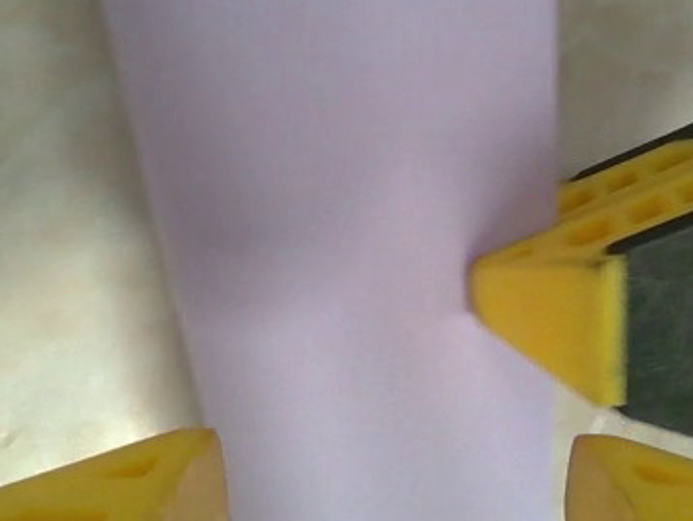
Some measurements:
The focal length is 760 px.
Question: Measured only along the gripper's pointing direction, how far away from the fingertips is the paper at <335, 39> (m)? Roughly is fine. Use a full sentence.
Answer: The axial distance from the jaws to the paper at <335, 39> is 0.08 m.

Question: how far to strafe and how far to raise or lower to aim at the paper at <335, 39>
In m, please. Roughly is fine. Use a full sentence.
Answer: In the plane perpendicular to the gripper's axis, the tool must move to align with the paper at <335, 39> by 0.01 m left and 0.03 m up.

